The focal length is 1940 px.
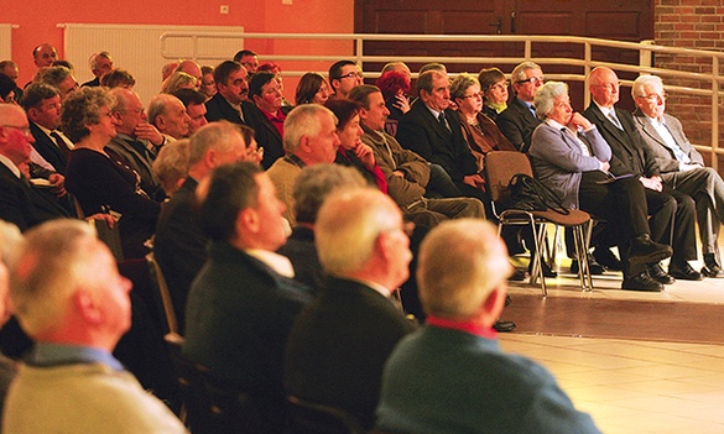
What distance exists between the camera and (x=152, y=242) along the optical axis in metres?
6.78

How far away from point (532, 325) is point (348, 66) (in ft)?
12.2

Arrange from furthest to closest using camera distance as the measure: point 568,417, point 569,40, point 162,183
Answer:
1. point 569,40
2. point 162,183
3. point 568,417

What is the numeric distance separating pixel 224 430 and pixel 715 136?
1217cm

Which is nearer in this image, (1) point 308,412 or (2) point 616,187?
(1) point 308,412

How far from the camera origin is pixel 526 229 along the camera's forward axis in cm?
1334

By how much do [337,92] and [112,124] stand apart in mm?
4431

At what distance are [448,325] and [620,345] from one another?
19.6ft

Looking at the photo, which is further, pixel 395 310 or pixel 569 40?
pixel 569 40

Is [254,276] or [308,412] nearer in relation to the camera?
[308,412]

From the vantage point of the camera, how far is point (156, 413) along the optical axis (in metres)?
3.20

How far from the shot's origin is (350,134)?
989cm

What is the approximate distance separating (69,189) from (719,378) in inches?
118

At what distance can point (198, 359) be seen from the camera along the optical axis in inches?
186

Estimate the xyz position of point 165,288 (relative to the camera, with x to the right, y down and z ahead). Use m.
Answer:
(-0.63, 0.23, 6.20)

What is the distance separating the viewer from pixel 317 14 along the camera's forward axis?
70.0 ft

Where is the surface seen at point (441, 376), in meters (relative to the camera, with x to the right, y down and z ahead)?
(0.15, 0.30, 3.64)

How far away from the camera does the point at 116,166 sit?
879 centimetres

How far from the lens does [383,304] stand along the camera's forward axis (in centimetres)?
428

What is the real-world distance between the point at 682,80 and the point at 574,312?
8198 millimetres

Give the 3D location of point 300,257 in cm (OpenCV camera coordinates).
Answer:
(-19, 12, 584)

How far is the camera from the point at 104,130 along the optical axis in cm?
887

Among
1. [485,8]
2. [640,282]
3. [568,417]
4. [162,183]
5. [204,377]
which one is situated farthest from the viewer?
[485,8]
